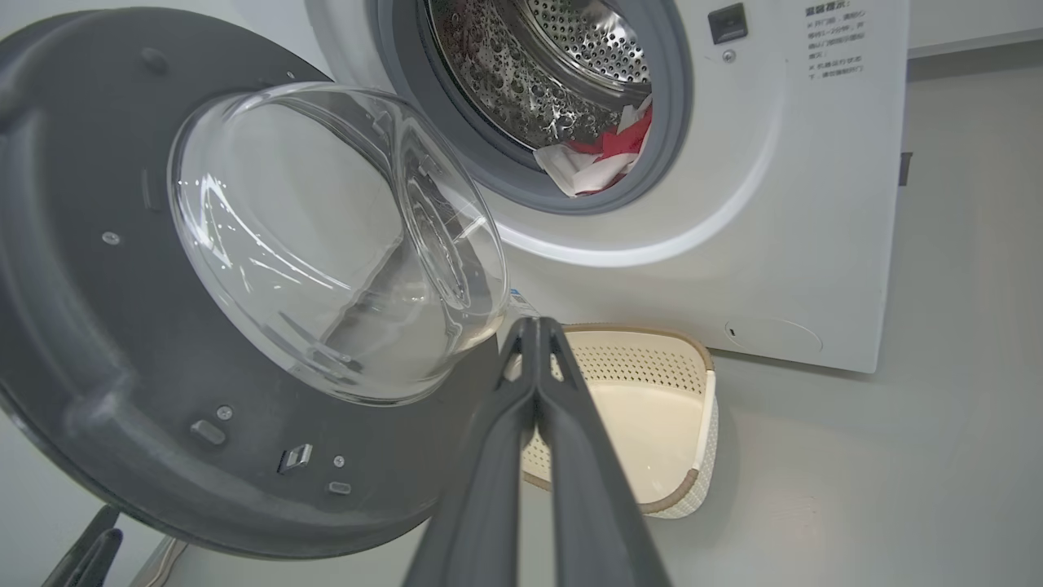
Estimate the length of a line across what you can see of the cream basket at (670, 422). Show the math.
Actual size: about 23.0 cm
Opposite edges: (630, 327), (703, 498)
Apparent size = sqrt((703 - 630)^2 + (498 - 327)^2) = 186 px
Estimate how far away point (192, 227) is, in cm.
19.5
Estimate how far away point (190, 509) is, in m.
0.17
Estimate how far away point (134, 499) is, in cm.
15.8
